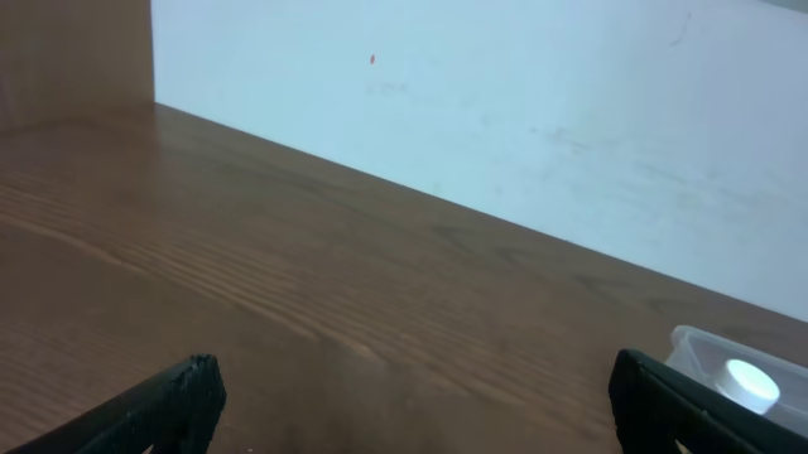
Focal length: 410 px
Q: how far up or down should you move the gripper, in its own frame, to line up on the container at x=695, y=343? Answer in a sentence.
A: It's 137 mm down in the gripper's frame.
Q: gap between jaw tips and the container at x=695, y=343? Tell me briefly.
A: 300 mm, roughly.
